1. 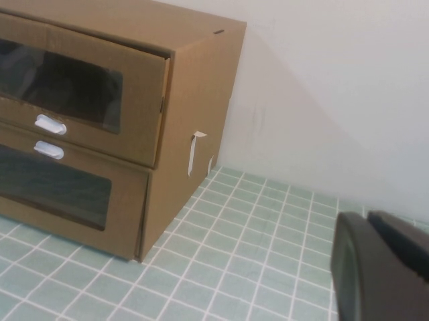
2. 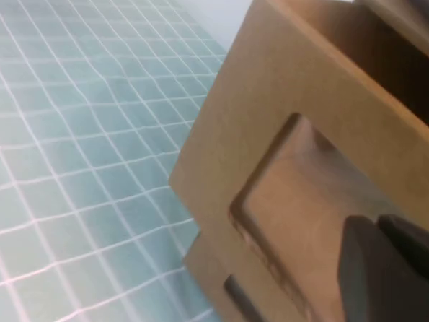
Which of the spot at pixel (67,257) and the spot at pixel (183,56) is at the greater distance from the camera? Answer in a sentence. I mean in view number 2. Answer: Given the spot at pixel (67,257) and the spot at pixel (183,56), the farther one from the lens is the spot at pixel (183,56).
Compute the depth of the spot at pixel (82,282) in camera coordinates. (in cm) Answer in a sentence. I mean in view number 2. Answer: Looking through the camera, the spot at pixel (82,282) is about 36.6 cm away.
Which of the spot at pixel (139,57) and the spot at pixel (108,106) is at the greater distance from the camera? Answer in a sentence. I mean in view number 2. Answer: Of the spot at pixel (139,57) and the spot at pixel (108,106), the one with the larger depth is the spot at pixel (139,57).
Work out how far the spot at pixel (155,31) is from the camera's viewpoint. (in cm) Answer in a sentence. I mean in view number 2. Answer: The spot at pixel (155,31) lies at roughly 73.8 cm from the camera.
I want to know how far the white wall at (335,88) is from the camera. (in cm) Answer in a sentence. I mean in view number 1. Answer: The camera's distance to the white wall at (335,88) comes out to 69.9 cm.
